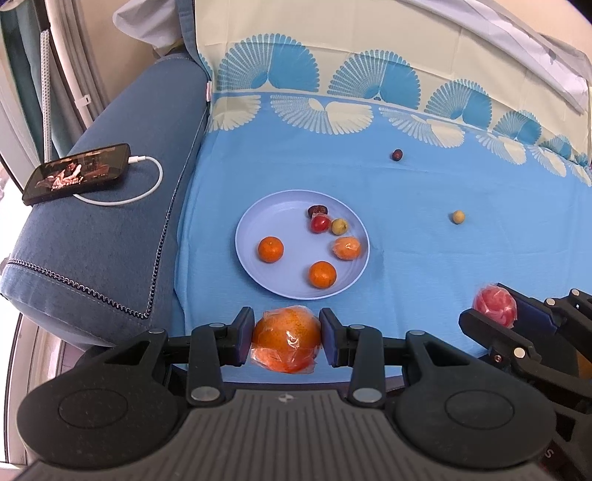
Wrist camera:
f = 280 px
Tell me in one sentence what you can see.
My gripper is holding an orange, plastic-wrapped round item above a blue cloth with a shell-like pattern, where a pale lavender plate holds several small fruit-like items, with a phone resting on a blue padded surface to the left.
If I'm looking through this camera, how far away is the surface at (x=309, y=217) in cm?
~44.2 centimeters
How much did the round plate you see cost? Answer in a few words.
Can't tell from a photo.
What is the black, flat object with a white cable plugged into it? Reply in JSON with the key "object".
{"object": "phone"}
